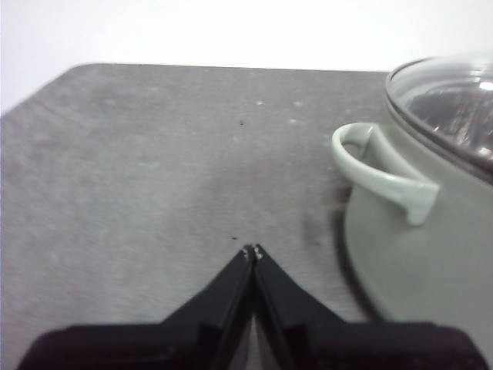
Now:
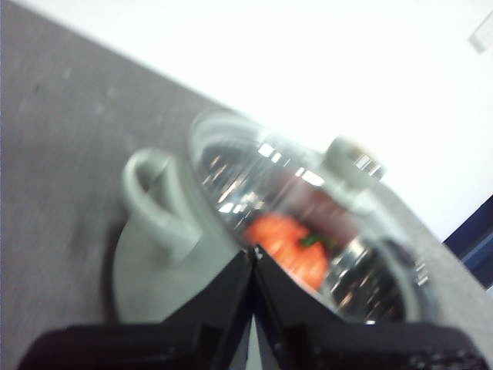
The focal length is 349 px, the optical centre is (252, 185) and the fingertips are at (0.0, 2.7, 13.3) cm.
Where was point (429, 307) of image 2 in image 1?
out of view
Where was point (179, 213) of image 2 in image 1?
[403, 171]
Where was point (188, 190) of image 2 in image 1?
[406, 147]
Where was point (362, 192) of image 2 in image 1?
out of view
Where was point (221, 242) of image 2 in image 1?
[475, 181]
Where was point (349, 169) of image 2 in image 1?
out of view
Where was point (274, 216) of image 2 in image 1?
out of view
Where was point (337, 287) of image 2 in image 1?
out of view
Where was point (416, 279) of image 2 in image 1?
out of view
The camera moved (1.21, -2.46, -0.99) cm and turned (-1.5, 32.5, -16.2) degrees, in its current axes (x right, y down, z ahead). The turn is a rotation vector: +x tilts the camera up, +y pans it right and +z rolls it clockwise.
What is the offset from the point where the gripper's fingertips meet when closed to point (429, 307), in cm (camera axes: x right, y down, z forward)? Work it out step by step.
In image 1: out of view, so can't triangulate
Depth ≈ 28.7 cm
Right of the camera = (x − centre x) × depth / focal length = (429 − 252) × 28.7 / 349 = 14.6 cm
Down from the camera = (y − centre y) × depth / focal length = (307 − 185) × 28.7 / 349 = 10.0 cm
From the fingertips = (right, down, depth) − fingertips = (14.6, 10.0, 28.7) − (0.0, 2.7, 13.3) = (14.6, 7.3, 15.4) cm
Between the fingers? no
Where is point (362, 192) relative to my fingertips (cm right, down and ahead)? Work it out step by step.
In image 1: out of view, so can't triangulate
Depth ≈ 26.4 cm
Right of the camera = (x − centre x) × depth / focal length = (362 − 252) × 26.4 / 349 = 8.3 cm
Down from the camera = (y − centre y) × depth / focal length = (192 − 185) × 26.4 / 349 = 0.5 cm
From the fingertips = (right, down, depth) − fingertips = (8.3, 0.5, 26.4) − (0.0, 2.7, 13.3) = (8.3, -2.2, 13.1) cm
Between the fingers? no
